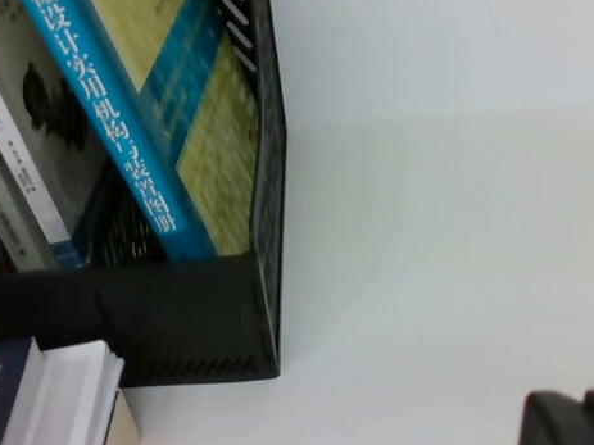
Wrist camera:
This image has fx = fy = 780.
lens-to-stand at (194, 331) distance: 401 millimetres.
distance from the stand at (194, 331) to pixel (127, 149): 105 millimetres.
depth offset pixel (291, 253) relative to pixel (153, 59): 116 millimetres.
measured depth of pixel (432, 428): 391 millimetres.
